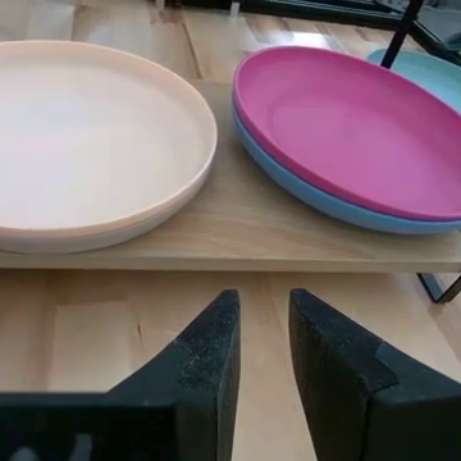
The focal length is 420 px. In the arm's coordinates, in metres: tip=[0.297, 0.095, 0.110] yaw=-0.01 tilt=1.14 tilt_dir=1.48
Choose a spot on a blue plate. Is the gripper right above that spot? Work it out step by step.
Blue plate: at (336, 204)
Where the gripper would land: (208, 453)
Error right in the picture ≈ 0.057 m
Error up in the picture ≈ 0.109 m
Picture right, in the arm's axes = (cos(yaw), sin(yaw)) = (cos(-0.01), sin(-0.01)) = (1.000, -0.010)
Picture up, in the arm's axes = (-sin(yaw), cos(yaw)) = (0.010, 1.000)
Move = error right × picture right + error up × picture up = 0.057 × (1.000, -0.010) + 0.109 × (0.010, 1.000) = (0.058, 0.108) m
New position = tip + move = (0.297, 0.095) + (0.058, 0.108) = (0.355, 0.203) m
Length of the move = √(0.058² + 0.108²) = 0.123 m
Lined up (within 0.02 m)? 0.123 ≥ 0.02, so no
